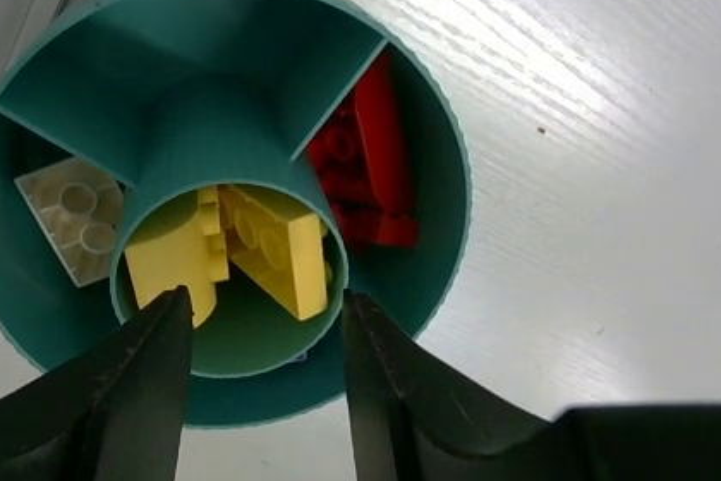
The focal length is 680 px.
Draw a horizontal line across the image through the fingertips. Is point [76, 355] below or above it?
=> below
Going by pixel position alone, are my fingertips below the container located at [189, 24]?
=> yes
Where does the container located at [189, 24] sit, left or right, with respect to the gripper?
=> left
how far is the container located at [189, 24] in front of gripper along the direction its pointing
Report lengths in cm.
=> 12 cm
